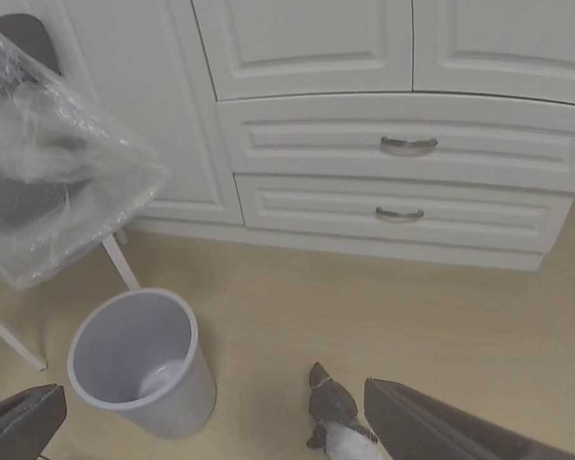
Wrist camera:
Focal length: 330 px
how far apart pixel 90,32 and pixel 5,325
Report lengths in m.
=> about 0.73 m
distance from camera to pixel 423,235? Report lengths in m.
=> about 0.80 m
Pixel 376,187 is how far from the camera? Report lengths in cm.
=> about 74 cm
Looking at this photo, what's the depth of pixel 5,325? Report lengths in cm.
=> about 55 cm
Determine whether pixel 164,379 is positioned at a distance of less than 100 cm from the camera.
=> yes
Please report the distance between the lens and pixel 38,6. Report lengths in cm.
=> about 55 cm
